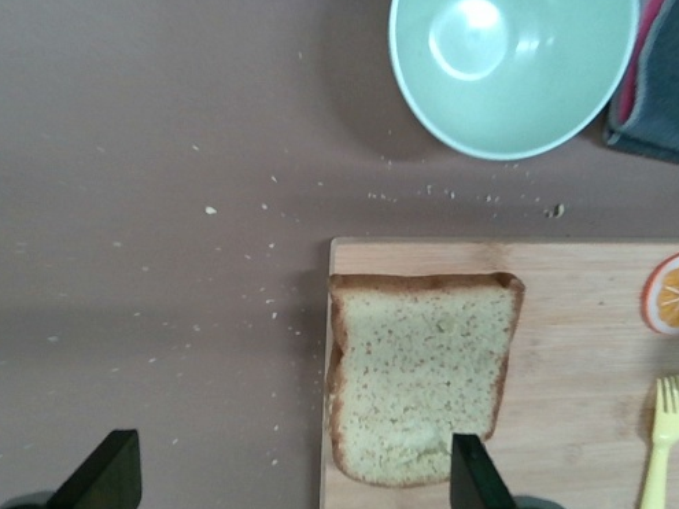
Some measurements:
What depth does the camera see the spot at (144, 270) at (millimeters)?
Roughly 308mm.

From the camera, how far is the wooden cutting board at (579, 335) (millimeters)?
The camera is 347mm from the wooden cutting board at (579, 335).

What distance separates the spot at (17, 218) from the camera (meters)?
Estimated at 0.289m.

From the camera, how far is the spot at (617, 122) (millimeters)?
Estimated at 302mm.

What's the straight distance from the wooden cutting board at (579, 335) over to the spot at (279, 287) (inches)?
Roughly 7.8in.

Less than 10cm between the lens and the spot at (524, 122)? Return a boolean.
False

